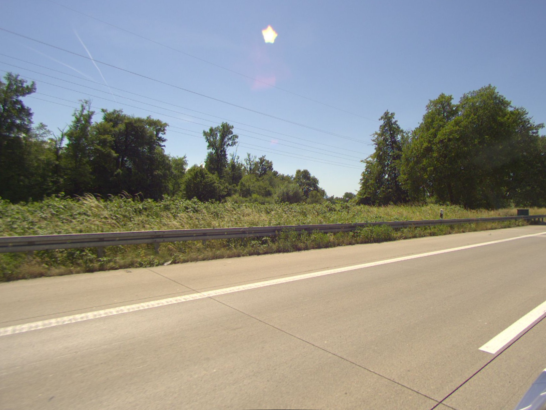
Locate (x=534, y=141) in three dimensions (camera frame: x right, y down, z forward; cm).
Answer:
(4449, -1031, 5618)

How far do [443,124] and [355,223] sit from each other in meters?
26.3

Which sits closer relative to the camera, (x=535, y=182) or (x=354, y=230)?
(x=354, y=230)

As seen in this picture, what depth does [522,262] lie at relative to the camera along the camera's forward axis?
833cm

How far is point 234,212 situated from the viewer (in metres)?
13.7

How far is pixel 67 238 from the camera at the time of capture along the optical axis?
7.78 m

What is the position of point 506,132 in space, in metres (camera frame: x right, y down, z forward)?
(23.83, -7.15, 33.72)

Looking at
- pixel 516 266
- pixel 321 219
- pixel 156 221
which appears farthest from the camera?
pixel 321 219

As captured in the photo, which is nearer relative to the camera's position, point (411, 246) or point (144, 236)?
point (144, 236)

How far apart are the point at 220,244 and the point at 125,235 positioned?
2.71m

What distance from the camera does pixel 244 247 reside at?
10.0 m

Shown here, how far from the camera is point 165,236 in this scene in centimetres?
892

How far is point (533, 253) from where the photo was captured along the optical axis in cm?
995

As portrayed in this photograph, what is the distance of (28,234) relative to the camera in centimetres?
714

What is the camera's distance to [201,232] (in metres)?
9.64

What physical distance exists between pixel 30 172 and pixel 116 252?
7707 cm

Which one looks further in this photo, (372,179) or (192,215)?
(372,179)

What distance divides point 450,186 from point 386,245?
25.6m

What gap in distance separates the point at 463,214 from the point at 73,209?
2238cm

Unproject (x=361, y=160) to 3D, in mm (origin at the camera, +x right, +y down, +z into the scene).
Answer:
(14775, -7222, 56149)

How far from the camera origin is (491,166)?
31.0 m

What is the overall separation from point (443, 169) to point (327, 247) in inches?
1146

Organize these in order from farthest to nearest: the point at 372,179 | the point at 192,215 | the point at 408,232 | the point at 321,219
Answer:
the point at 372,179 → the point at 408,232 → the point at 321,219 → the point at 192,215
